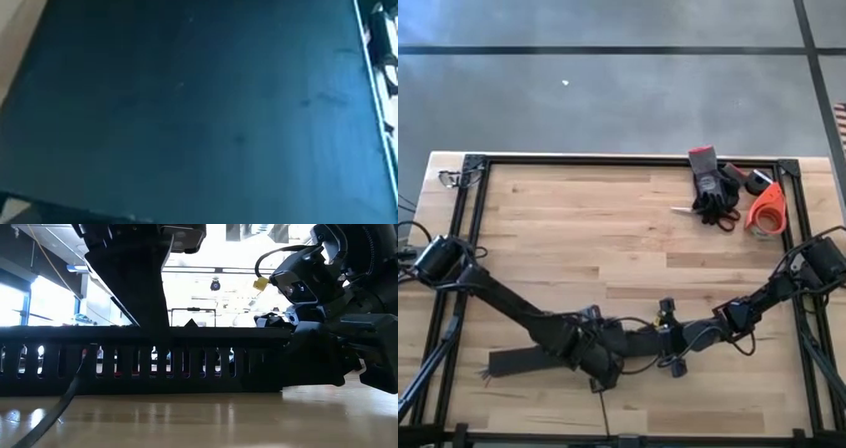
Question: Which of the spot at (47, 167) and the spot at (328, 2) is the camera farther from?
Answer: spot at (328, 2)

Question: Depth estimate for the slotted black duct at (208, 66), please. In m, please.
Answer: 0.078

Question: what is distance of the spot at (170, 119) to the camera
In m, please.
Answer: 0.071

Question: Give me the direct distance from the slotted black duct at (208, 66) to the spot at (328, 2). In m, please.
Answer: 0.030

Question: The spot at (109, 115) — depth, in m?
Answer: 0.070

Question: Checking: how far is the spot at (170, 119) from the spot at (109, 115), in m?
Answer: 0.008

